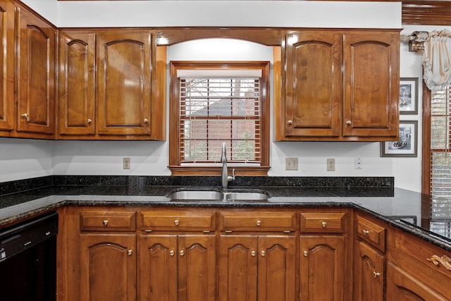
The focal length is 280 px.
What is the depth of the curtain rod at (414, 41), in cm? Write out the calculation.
Endpoints: (400, 38), (427, 38)
True size ≈ 24.1 cm
Size in pixels = 427 − 400 = 27 px
Distance = focal length × true size / size in pixels = 280 × 24.1 / 27 = 249.9 cm
